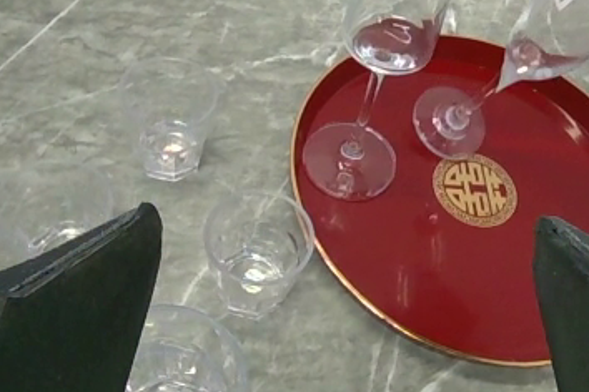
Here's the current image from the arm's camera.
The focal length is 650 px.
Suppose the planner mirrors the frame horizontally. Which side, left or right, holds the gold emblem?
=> left
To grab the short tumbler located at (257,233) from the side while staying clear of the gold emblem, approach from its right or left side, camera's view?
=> left
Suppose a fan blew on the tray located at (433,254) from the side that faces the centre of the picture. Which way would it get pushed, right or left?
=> right
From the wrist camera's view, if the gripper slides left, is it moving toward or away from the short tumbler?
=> toward
